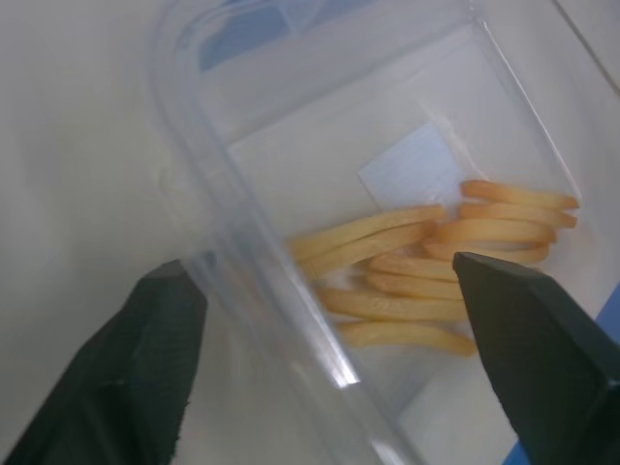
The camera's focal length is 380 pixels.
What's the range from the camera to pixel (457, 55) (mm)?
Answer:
Around 173 mm.
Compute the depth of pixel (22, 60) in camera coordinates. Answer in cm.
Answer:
About 10.3 cm.
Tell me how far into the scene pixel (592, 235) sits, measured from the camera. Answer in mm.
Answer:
Looks like 188 mm.
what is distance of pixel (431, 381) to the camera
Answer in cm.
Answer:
Estimated at 13.6 cm.
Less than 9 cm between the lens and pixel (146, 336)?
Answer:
Yep
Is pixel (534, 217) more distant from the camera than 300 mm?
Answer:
Nope
